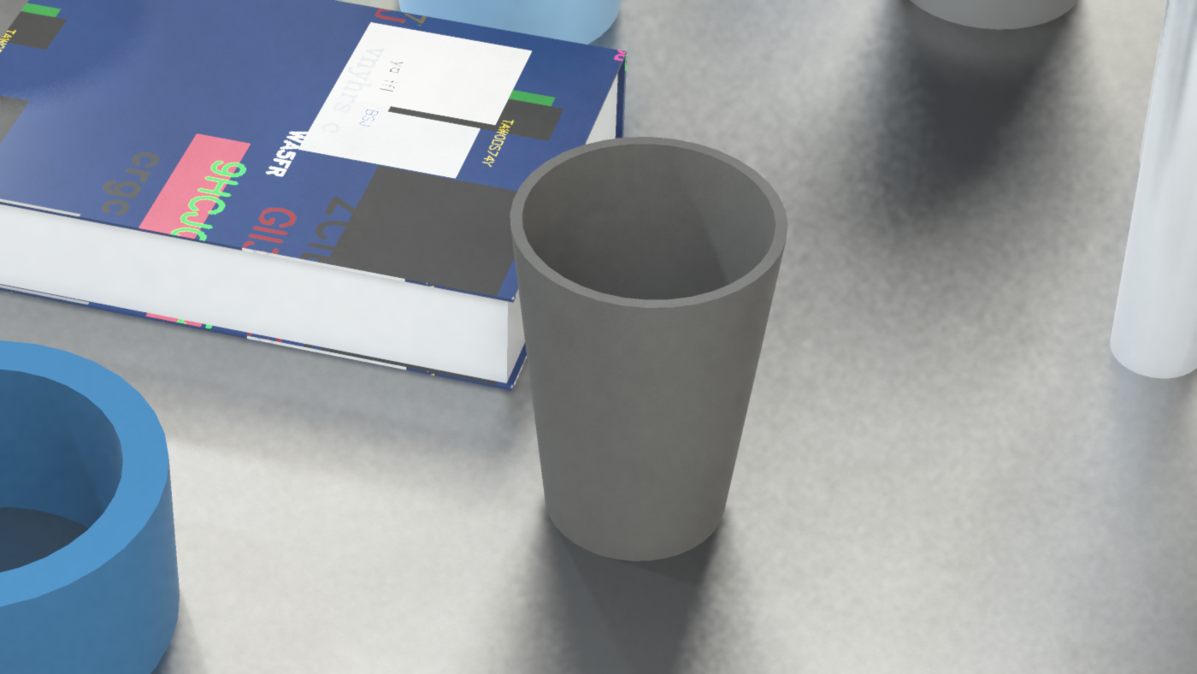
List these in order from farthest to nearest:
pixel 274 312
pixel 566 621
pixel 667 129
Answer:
pixel 667 129 → pixel 274 312 → pixel 566 621

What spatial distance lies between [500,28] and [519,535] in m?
0.216

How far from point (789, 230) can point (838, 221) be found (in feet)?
0.050

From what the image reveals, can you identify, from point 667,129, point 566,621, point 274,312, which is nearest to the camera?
point 566,621

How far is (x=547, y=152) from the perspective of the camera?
904mm

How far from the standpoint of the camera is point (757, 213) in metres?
0.797

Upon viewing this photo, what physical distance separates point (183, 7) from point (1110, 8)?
0.985 ft

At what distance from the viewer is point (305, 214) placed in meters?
0.879

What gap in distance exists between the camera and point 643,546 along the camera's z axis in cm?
82.0

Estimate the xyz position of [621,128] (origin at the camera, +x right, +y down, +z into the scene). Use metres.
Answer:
(0.007, -0.063, 0.961)

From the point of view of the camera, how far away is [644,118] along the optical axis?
3.194 ft

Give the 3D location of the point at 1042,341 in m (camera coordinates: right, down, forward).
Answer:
(0.126, 0.001, 0.897)

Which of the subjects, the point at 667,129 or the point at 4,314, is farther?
the point at 667,129

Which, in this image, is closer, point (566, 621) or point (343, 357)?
point (566, 621)

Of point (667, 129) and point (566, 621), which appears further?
point (667, 129)

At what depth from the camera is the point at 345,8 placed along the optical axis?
0.957 m

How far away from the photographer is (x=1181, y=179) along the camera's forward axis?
0.842 m

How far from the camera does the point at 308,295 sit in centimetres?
87.4

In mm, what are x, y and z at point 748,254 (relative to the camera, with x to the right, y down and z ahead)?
(38, -21, 805)

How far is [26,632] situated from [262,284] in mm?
160

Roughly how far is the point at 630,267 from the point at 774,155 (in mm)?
147

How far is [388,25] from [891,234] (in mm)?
163

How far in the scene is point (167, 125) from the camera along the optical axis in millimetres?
909
